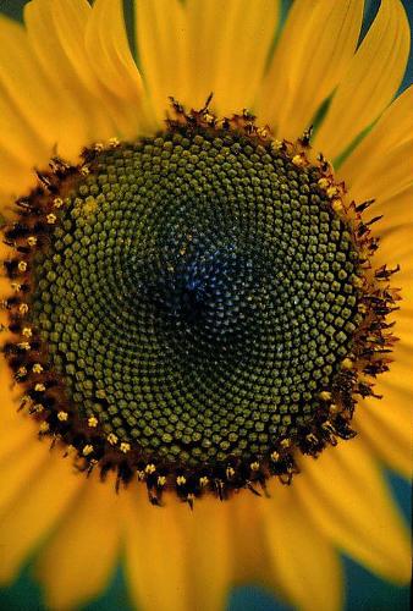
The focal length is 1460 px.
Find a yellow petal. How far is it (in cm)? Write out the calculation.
Position in the image: (249, 543)
Endpoints: (241, 491), (257, 582)
Span in pixels = √((257 − 241)² + (582 − 491)²) = 92 px
Physical span ≈ 2.5 cm
Distance from the camera = focal length × physical span ÷ span in pixels = 1460 × 2.5 ÷ 92 = 39.7 cm
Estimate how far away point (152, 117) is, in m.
0.390
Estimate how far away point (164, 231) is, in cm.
37.8
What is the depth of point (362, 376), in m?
0.401
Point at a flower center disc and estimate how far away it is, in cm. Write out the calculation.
Position in the image: (193, 308)
Endpoints: (186, 121), (193, 495)
Span in pixels = √((193 − 186)² + (495 − 121)²) = 374 px
Physical span ≈ 9.8 cm
Distance from the camera = focal length × physical span ÷ span in pixels = 1460 × 9.8 ÷ 374 = 38.3 cm
